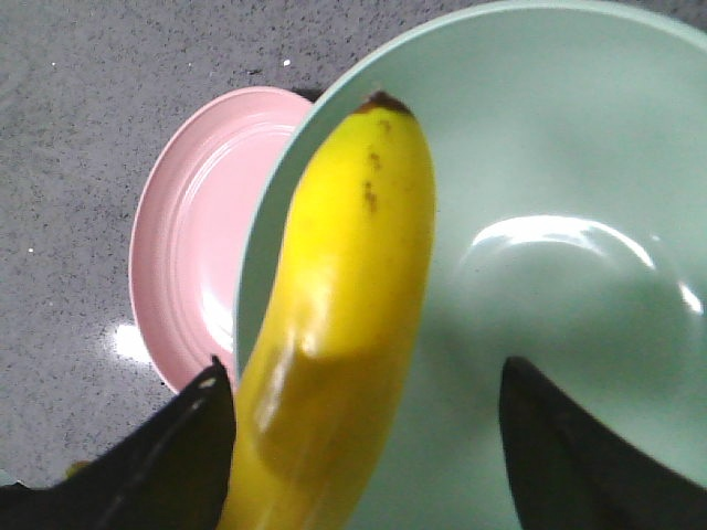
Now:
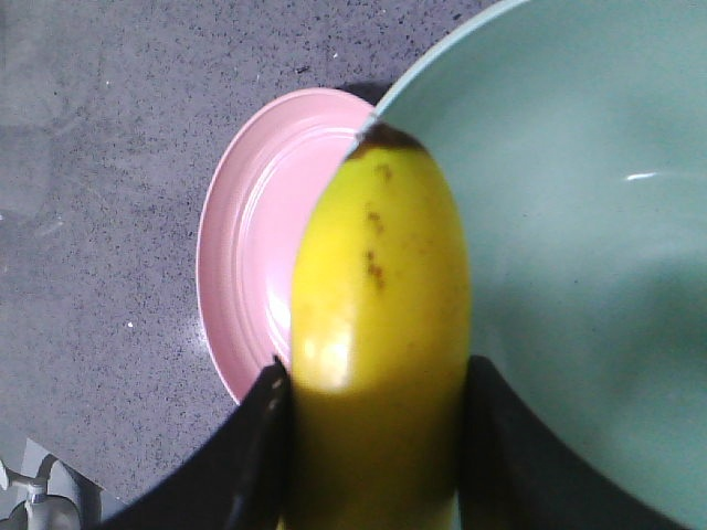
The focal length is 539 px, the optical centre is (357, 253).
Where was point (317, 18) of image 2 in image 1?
[273, 28]
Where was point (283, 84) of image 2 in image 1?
[234, 83]
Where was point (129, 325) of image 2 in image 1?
[50, 303]
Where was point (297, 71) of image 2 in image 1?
[249, 72]
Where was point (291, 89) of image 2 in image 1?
[242, 87]
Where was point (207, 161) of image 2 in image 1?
[151, 147]
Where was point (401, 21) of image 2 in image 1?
[348, 40]
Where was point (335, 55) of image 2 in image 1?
[286, 62]
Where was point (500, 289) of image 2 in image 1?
hidden
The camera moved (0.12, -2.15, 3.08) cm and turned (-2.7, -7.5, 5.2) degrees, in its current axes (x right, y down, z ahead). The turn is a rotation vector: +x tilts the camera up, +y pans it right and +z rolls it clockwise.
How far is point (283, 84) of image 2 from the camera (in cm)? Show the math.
In image 1: (234, 83)
Lens distortion: small
Without the rotation = (234, 83) rotated by (2.7, 7.5, -5.2) degrees = (289, 68)
Shift in y = 68 - 84 = -16 px
Pixels from centre = 68 - 253 = -185 px
Depth = (focal length * move down - pixels from centre * move ahead) / shift = (539 * (-2.15) - (-185) * 3.08) / (-16) = (-1158.85 - (-569.8)) / (-16) = -589.05 / (-16) = 36.8 cm
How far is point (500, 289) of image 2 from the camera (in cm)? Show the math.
In image 1: hidden, so can't triangulate
Estimated depth ~ 22.4 cm
